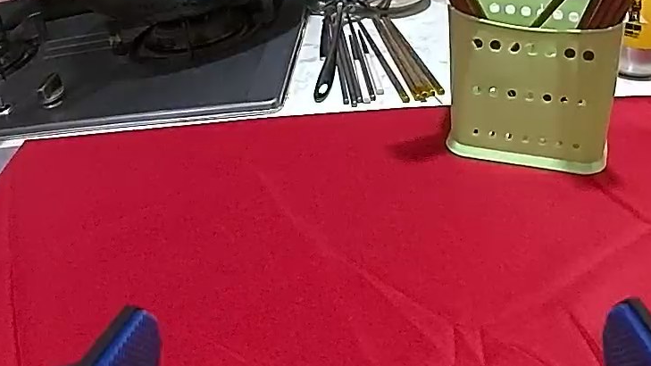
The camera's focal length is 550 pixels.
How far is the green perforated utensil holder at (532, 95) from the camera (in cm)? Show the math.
Physical size ≈ 13.1 cm
Opposite edges: (450, 67), (614, 90)
Apparent size = √((614 − 450)² + (90 − 67)²) = 166 px
Depth = focal length × physical size ÷ apparent size = 550 × 13.1 ÷ 166 = 43.4 cm
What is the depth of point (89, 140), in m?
0.537
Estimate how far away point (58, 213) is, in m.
0.437
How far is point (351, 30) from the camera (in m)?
0.731
